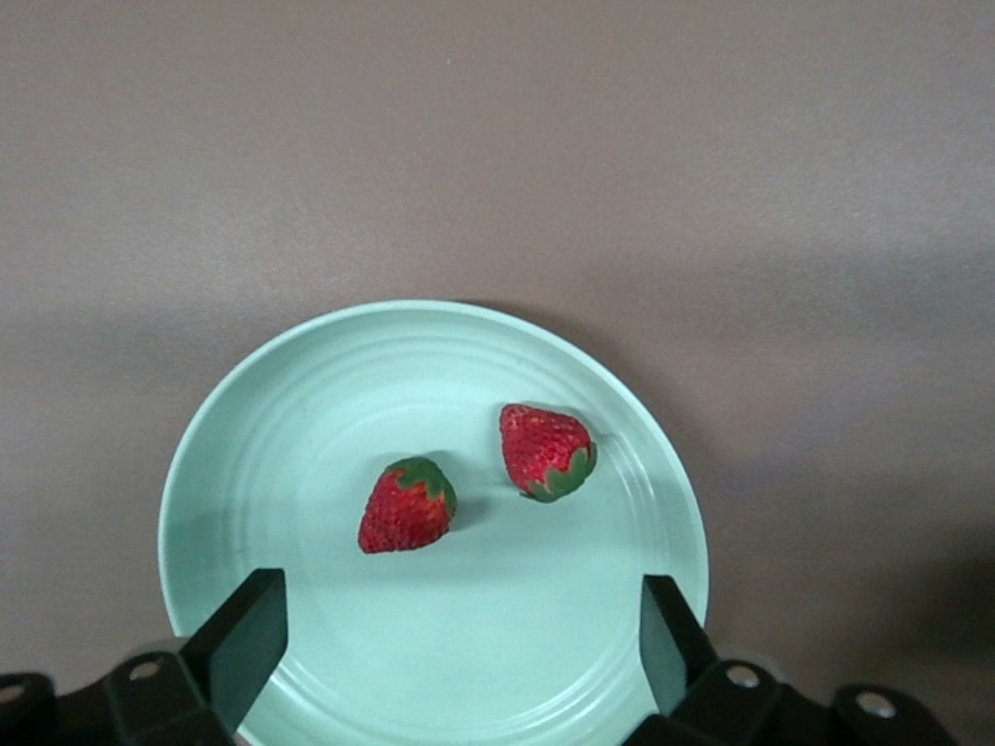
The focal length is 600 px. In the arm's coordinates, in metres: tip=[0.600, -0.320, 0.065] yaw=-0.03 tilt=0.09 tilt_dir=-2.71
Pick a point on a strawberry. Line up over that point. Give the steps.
Strawberry: pixel (412, 501)
Spot straight below the gripper: (490, 519)
Error right in the picture ~ -0.023 m
Error up in the picture ~ 0.016 m
Picture right, in the arm's axes = (cos(yaw), sin(yaw)) = (cos(-0.03), sin(-0.03)) = (1.000, -0.030)
Picture up, in the arm's axes = (-sin(yaw), cos(yaw)) = (0.030, 1.000)
Move = error right * picture right + error up * picture up = -0.023 * (1.000, -0.030) + 0.016 * (0.030, 1.000) = (-0.023, 0.017) m
New position = tip + move = (0.600, -0.320) + (-0.023, 0.017) = (0.577, -0.303) m
Length of the move = sqrt((-0.023)**2 + 0.017**2) = 0.029 m
Already lined up (within 0.02 m)? 0.029 >= 0.02, so no
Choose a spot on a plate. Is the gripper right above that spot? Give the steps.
Plate: pixel (488, 636)
Spot straight below the gripper: (490, 519)
Error right in the picture ~ -0.002 m
Error up in the picture ~ -0.049 m
Picture right, in the arm's axes = (cos(yaw), sin(yaw)) = (cos(-0.03), sin(-0.03)) = (1.000, -0.030)
Picture up, in the arm's axes = (-sin(yaw), cos(yaw)) = (0.030, 1.000)
Move = error right * picture right + error up * picture up = -0.002 * (1.000, -0.030) + (-0.049) * (0.030, 1.000) = (-0.003, -0.049) m
New position = tip + move = (0.600, -0.320) + (-0.003, -0.049) = (0.597, -0.369) m
Length of the move = sqrt((-0.003)**2 + (-0.049)**2) = 0.049 m
Lined up (within 0.02 m)? 0.049 >= 0.02, so no
